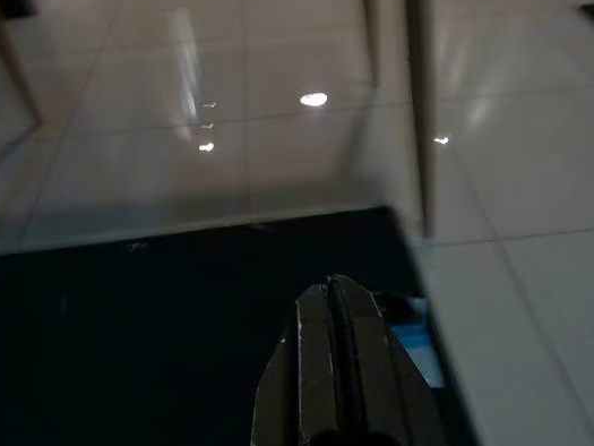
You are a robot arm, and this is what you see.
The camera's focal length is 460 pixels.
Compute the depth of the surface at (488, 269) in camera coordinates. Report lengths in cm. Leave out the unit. 95.3
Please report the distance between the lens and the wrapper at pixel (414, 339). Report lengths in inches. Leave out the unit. 33.2
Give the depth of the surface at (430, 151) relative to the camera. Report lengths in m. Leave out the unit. 0.893
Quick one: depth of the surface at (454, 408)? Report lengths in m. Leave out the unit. 0.767
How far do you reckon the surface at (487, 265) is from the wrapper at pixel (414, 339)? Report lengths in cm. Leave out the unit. 24.7
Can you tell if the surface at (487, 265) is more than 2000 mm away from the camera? nope
